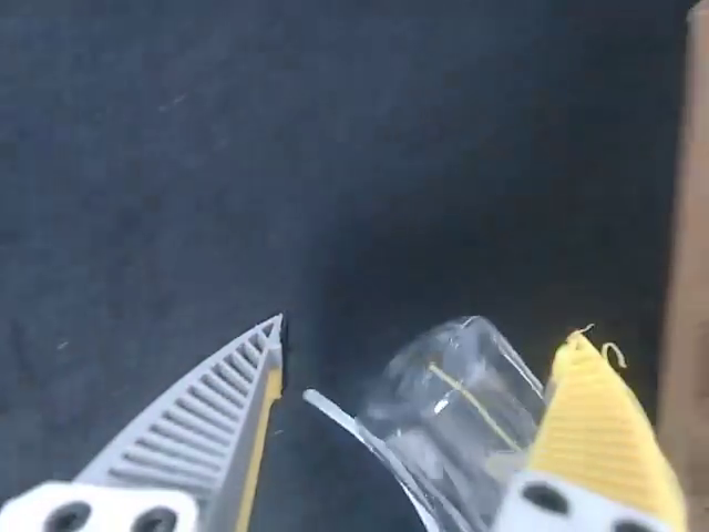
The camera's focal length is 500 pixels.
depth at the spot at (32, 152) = 139 mm.
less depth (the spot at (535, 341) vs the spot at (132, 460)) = The spot at (132, 460).
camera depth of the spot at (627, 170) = 135 mm.
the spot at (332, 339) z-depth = 143 mm.
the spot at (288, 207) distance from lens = 139 mm.
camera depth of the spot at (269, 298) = 142 mm.
